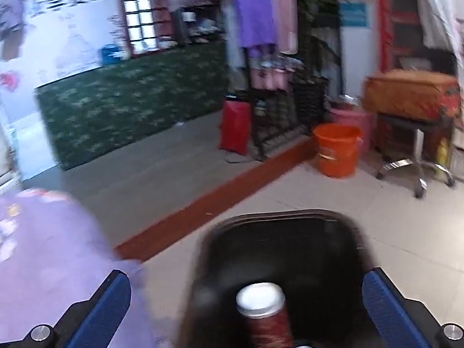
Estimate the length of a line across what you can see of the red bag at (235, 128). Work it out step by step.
True size: about 33.3 cm
Edges: (234, 152), (237, 100)
Size in the image = sqrt((237 - 234)^2 + (152 - 100)^2) = 52 px
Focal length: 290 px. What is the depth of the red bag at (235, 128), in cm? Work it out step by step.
Distance = focal length * true size / size in the image = 290 * 33.3 / 52 = 185.7 cm
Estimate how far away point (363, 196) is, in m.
1.482
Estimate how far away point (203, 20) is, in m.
2.649
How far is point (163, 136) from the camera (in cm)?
242.4
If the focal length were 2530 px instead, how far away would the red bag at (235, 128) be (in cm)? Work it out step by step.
Distance = focal length * true size / size in the image = 2530 * 33.3 / 52 = 1620.2 cm
